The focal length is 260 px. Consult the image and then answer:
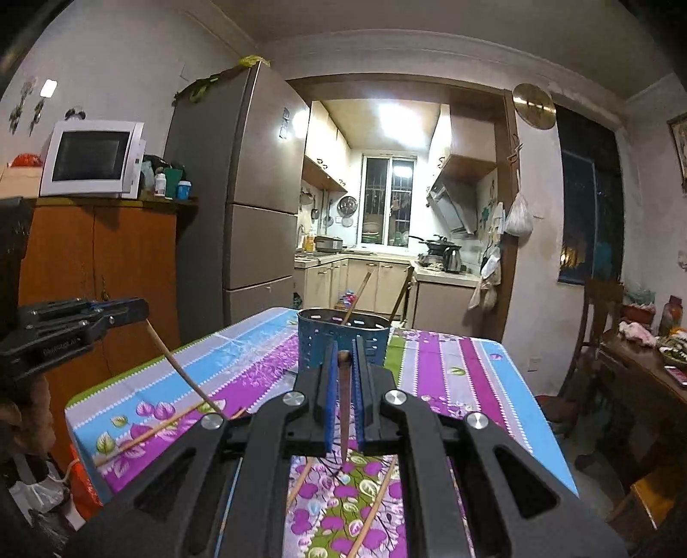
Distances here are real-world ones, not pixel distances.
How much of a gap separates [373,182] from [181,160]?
9.862 ft

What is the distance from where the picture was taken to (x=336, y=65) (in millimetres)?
1373

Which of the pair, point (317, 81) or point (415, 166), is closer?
point (317, 81)

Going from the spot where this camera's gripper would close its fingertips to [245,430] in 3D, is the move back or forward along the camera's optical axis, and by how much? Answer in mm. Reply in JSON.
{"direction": "back", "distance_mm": 62}

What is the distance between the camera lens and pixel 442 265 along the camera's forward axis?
2117 mm

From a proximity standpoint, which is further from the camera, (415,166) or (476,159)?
(415,166)

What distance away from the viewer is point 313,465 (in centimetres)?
27.4

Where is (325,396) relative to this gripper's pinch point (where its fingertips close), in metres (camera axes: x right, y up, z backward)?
(-0.008, -0.001, 0.047)

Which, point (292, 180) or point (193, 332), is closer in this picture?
point (193, 332)

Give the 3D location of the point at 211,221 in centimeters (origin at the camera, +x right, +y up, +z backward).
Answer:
(-56.9, 26.6, -99.2)

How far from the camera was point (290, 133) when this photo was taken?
3.997 ft

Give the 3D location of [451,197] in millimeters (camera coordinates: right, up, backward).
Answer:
(978, 805, -2212)

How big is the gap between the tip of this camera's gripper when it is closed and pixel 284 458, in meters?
0.074

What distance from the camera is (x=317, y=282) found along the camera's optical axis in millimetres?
2238

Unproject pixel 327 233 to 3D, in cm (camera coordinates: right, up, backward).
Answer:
(-25.9, 72.3, -373.8)

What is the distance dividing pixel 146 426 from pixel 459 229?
275.4cm

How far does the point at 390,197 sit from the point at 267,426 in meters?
3.842

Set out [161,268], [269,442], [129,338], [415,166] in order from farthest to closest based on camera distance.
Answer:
1. [415,166]
2. [161,268]
3. [129,338]
4. [269,442]

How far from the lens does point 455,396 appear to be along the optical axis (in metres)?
0.441

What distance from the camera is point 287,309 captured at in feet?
3.002

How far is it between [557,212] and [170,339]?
2.259 meters

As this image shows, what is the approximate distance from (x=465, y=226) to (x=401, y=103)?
1331mm

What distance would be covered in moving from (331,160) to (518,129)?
1990mm

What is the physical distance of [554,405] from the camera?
1205 mm

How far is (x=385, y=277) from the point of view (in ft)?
10.653

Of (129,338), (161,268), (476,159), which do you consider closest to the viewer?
(129,338)

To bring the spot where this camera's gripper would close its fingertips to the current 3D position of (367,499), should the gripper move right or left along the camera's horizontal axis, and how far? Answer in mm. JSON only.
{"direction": "right", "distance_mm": 24}
